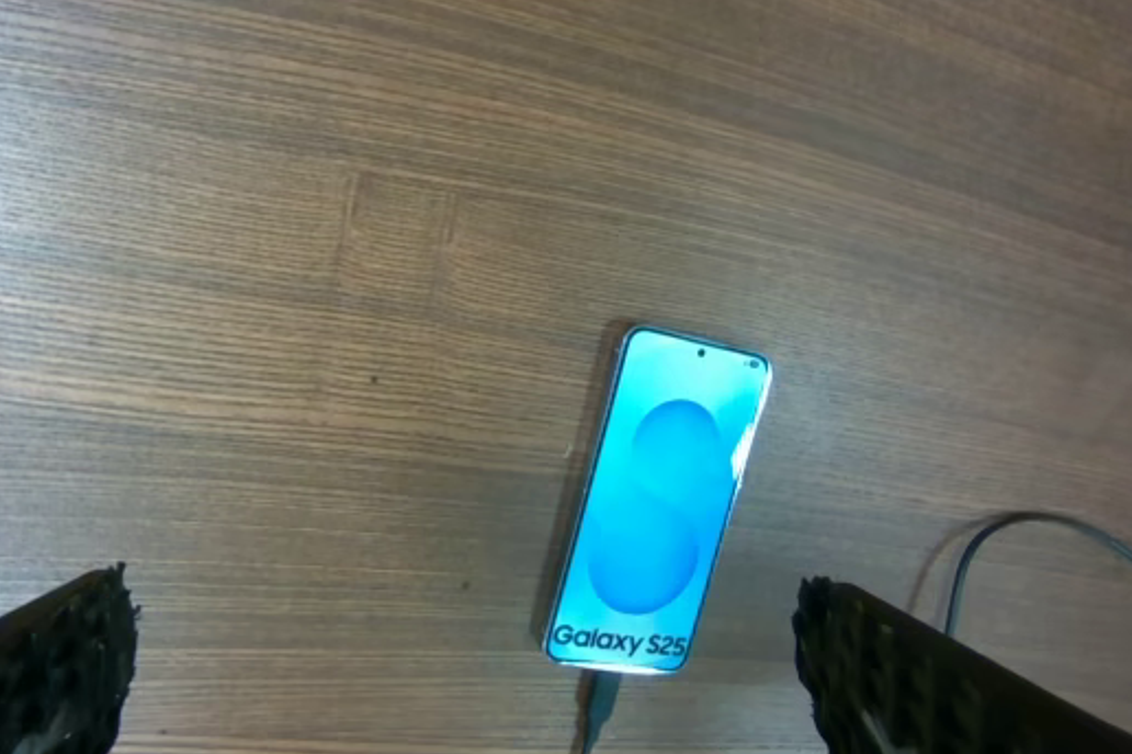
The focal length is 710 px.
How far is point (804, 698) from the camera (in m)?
0.35
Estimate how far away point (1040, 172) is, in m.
0.34
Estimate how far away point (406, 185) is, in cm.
26.1
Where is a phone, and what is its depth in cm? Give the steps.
Position in the image: (689, 386)
Edge pixels: (616, 670), (701, 339)
Size in pixels = sqrt((701 - 616)^2 + (670 - 339)^2) = 342 px
Real size: about 14.7 cm
Distance = focal length * real size / size in pixels = 710 * 14.7 / 342 = 30.5 cm
